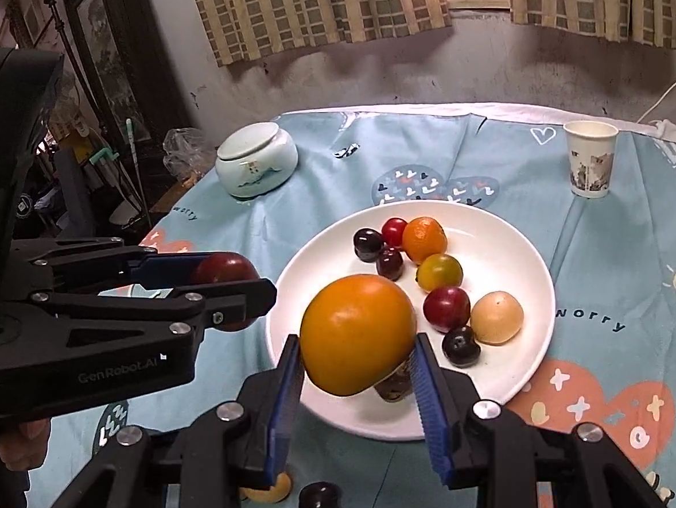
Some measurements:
Input: Say someone nudges the white plate at (496,256) straight toward the middle of the picture. Would it slide left or right?
Output: Left
Input: Would a person facing the camera need to reach to their left to get the red fruit at (445,308)?
Output: Yes
Input: Would the centre of the photo get closer to the red fruit at (445,308) if the red fruit at (445,308) were nudged slightly rightward?
Output: No
Input: If an ultrasonic sensor beside the lens pinged both, which echo would return first: the orange fruit at (359,321) or the red fruit at (445,308)?
Output: The orange fruit
